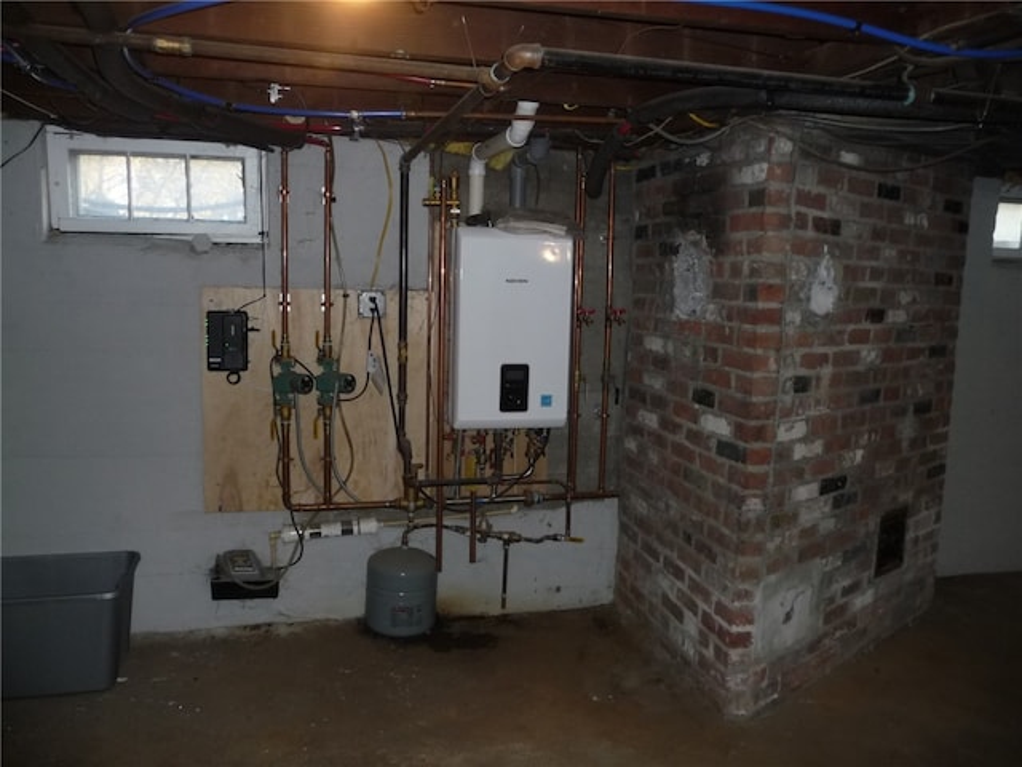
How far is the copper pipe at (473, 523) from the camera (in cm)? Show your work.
Endpoints: (473, 491), (472, 563)
Actual size ≈ 30.8 cm
Size in pixels = √((473 - 472)² + (563 - 491)²) = 72 px
Focal length ≈ 720 px
Depth = focal length × actual size / size in pixels = 720 × 30.8 / 72 = 308.0 cm
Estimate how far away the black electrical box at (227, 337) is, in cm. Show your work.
Endpoints: (227, 309), (227, 372)
Actual size ≈ 24.4 cm
Size in pixels = 372 - 309 = 63 px
Depth = focal length × actual size / size in pixels = 720 × 24.4 / 63 = 278.9 cm
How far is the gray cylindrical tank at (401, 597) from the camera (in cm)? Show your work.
Endpoints: (401, 545), (401, 638)
Actual size ≈ 37.4 cm
Size in pixels = 638 - 545 = 93 px
Depth = focal length × actual size / size in pixels = 720 × 37.4 / 93 = 289.5 cm
